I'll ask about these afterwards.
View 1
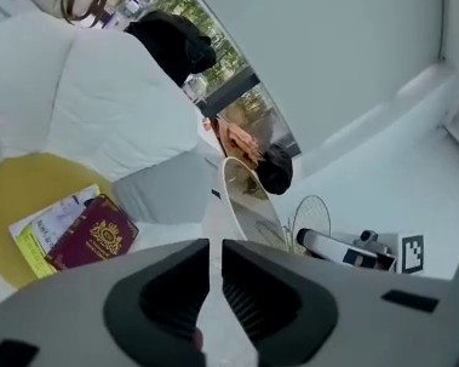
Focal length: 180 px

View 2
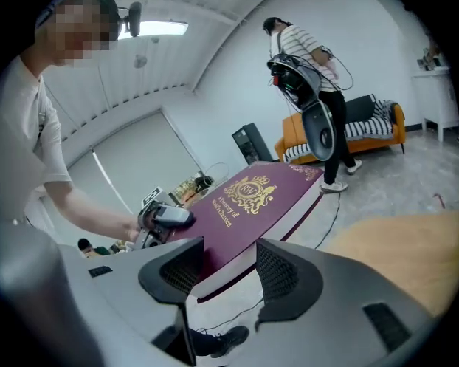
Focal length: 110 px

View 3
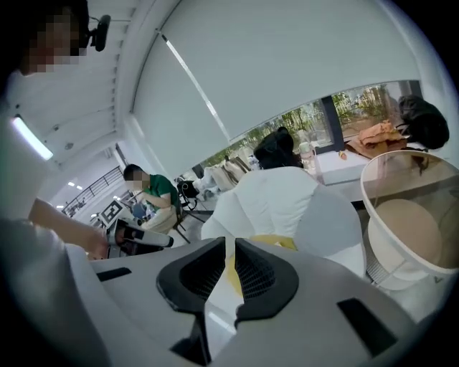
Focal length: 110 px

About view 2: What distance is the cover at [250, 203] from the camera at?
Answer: 11.8 cm
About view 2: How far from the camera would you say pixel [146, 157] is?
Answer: 190.2 cm
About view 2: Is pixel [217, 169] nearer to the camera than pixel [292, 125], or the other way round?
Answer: Pixel [292, 125]
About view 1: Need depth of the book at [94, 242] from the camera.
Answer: 38.1 cm
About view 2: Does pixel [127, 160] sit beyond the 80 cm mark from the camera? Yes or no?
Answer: Yes
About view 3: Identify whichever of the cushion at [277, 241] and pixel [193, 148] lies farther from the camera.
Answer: Pixel [193, 148]
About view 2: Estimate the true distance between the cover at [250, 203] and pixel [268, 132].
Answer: 225.5 cm
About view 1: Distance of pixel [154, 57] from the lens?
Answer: 54.8 cm
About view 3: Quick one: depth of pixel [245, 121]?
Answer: 79.5 cm
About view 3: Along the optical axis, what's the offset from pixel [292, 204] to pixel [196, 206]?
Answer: 118.9 cm
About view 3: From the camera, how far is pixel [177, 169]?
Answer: 177.8 cm
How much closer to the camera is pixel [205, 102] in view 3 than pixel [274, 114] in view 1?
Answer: 47.0 cm
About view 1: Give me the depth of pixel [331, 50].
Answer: 81.3 cm
